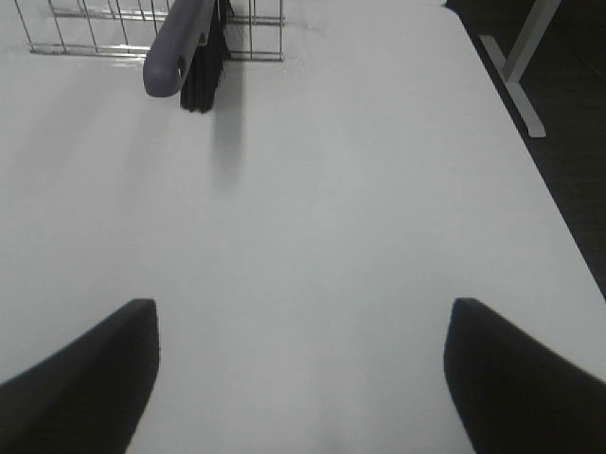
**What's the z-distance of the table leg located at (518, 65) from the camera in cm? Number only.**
160.7

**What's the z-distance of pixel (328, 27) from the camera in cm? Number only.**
63.6

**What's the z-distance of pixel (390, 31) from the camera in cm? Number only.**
64.1

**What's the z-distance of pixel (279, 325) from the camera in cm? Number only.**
37.1

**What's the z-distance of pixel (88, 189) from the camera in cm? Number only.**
44.0

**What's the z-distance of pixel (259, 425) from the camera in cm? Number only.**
32.6

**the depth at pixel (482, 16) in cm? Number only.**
203.7

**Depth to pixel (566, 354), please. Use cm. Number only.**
37.3

